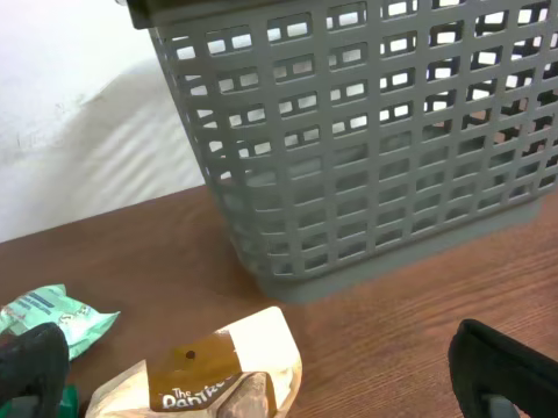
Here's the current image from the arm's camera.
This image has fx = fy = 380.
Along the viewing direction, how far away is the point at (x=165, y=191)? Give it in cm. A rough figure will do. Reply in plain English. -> It's about 62 cm away.
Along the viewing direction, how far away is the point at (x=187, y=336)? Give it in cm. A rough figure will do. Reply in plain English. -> It's about 34 cm away.
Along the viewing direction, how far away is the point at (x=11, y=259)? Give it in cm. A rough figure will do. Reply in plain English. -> It's about 51 cm away.
